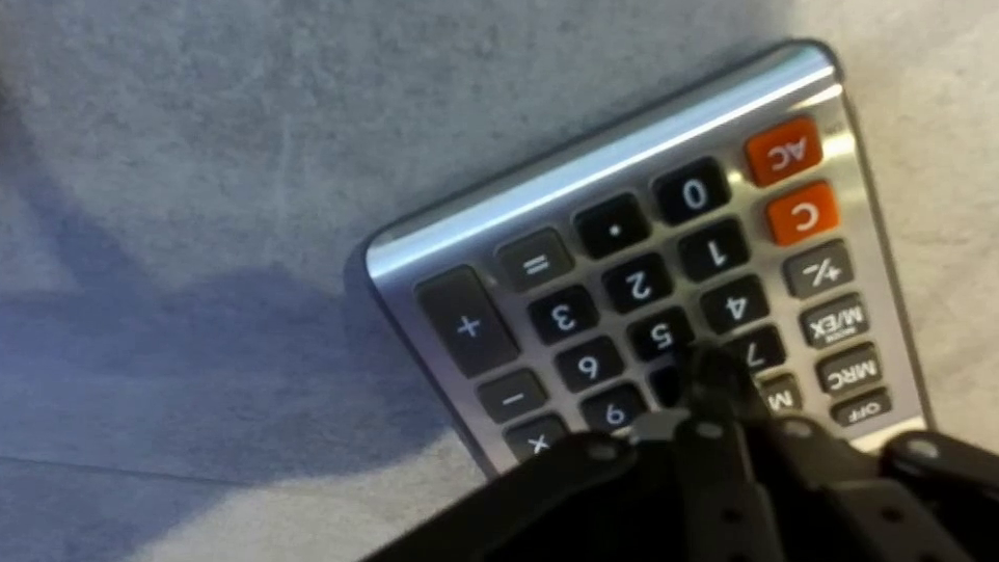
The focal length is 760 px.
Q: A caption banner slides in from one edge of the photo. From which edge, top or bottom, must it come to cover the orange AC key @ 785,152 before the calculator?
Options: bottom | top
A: top
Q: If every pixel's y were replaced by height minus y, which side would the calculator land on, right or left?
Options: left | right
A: right
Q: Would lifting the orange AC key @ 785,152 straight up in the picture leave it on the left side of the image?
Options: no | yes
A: no
